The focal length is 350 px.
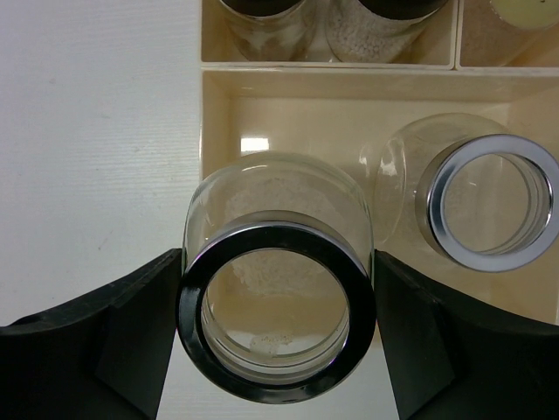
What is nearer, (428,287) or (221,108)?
(428,287)

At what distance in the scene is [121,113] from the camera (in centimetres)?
27.7

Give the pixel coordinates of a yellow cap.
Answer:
(524,10)

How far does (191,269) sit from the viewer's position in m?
0.109

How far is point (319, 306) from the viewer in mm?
130

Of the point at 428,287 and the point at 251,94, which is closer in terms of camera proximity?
the point at 428,287

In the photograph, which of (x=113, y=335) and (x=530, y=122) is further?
(x=530, y=122)

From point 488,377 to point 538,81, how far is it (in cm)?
21.0

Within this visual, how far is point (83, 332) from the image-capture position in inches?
2.90

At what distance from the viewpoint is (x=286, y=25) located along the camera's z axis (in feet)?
0.646

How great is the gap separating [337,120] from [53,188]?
0.790 ft

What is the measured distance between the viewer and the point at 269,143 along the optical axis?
0.893ft

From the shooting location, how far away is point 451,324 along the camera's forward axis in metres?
0.076

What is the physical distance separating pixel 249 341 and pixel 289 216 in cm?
5.0

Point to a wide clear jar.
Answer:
(263, 229)

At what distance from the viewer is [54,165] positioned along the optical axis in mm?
284

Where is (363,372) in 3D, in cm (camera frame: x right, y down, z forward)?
(7.4, 13.8, 28.8)

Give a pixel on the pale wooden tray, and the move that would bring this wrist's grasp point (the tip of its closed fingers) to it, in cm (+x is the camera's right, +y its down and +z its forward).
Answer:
[214,115], offset (-4.1, -8.3, 8.0)

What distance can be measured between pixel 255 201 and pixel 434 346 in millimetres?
78

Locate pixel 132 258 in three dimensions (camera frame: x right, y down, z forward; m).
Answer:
(-0.121, 0.042, 0.289)
